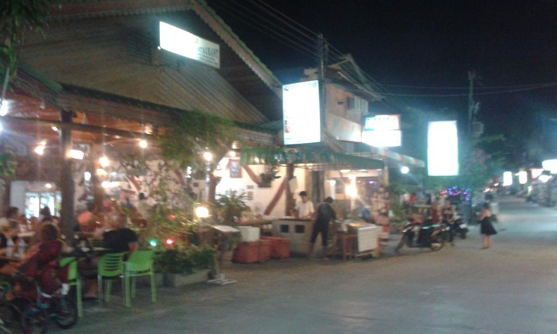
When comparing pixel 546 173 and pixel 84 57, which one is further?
pixel 546 173

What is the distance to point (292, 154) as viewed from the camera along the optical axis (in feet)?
48.0

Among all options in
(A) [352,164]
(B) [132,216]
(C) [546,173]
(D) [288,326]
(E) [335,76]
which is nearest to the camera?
(D) [288,326]

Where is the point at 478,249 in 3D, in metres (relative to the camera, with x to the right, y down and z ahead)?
(6.52, 2.68, 17.47)

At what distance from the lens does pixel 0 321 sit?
23.1 feet

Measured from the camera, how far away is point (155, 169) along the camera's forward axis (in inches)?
488

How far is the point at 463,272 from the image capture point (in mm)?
12398

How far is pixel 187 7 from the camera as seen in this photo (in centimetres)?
1319

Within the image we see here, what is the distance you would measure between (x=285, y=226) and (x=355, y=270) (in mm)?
3284

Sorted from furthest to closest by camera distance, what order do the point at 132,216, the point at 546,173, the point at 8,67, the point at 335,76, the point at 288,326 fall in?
the point at 546,173 → the point at 335,76 → the point at 132,216 → the point at 288,326 → the point at 8,67

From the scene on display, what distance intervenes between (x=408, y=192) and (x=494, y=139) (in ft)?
42.1

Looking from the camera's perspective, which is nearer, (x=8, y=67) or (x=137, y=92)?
(x=8, y=67)

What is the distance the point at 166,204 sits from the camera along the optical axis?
11.3m

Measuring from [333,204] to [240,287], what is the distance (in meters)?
7.56

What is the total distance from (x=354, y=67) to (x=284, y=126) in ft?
25.6

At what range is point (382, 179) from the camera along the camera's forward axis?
25.9 metres

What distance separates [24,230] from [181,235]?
364 centimetres

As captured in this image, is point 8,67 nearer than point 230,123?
Yes

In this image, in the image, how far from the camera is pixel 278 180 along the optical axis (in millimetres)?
18219

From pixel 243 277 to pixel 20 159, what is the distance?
6619mm

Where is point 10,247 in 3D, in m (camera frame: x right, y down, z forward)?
(-4.39, 1.32, 8.81)

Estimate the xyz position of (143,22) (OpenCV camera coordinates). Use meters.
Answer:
(-3.17, -3.38, 12.59)

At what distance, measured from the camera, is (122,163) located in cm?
1166
